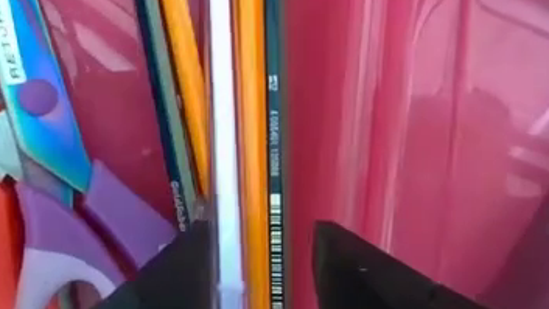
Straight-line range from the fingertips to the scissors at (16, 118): 7.2 cm.
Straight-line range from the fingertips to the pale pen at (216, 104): 4.4 cm.
